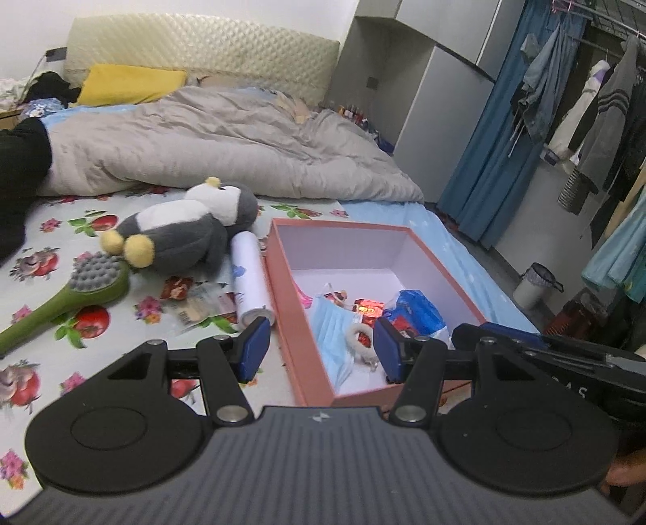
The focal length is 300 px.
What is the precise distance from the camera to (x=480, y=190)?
2134mm

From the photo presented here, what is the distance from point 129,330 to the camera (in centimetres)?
38.1

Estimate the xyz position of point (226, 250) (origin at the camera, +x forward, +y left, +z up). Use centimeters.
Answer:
(59.1, 19.4, 0.8)

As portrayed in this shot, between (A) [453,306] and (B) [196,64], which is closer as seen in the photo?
(A) [453,306]

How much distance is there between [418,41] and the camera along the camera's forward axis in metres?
1.592

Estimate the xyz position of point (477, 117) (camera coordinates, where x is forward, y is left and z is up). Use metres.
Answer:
(2.011, -1.246, 1.097)

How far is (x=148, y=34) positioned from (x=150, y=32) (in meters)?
0.020

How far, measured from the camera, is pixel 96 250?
0.461 m

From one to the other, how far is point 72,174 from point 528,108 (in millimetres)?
1748

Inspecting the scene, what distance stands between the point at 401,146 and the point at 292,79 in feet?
2.863

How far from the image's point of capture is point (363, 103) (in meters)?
2.100

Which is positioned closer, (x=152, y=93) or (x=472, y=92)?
(x=152, y=93)

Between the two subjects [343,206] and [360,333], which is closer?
[360,333]

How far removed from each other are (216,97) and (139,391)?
120.2 centimetres

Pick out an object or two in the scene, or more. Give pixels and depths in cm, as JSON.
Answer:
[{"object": "grey-and-white plush penguin", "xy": [190, 230], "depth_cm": 44.2}, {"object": "crumpled blue face mask", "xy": [333, 331], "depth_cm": 47.0}, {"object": "open pink box", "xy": [283, 283], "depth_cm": 44.1}]

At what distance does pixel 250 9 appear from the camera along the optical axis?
1.392 meters

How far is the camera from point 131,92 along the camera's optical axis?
3.939 ft

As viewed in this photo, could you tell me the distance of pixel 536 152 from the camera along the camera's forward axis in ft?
5.566
